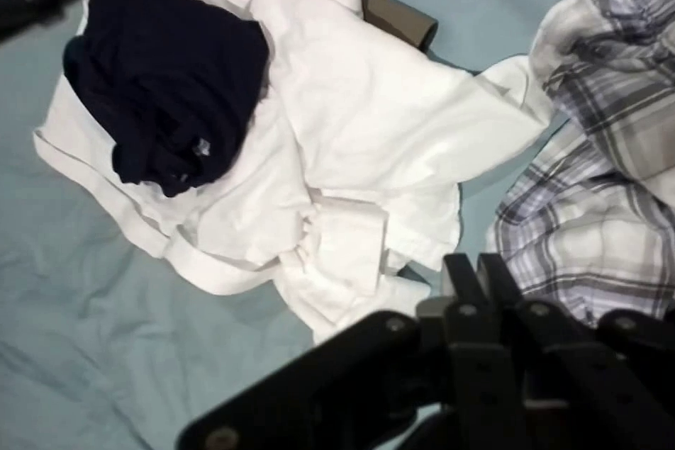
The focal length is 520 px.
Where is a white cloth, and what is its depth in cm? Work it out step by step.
Pixel: (380, 126)
Edges: (181, 275), (361, 19)
Span in pixels = √((361 - 181)² + (275 - 19)²) = 313 px
Physical span ≈ 31.3 cm
Depth = focal length · physical span / span in pixels = 520 · 31.3 / 313 = 52.0 cm
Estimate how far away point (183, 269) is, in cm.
54.5
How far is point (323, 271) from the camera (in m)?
0.54
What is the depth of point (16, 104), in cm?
76.1
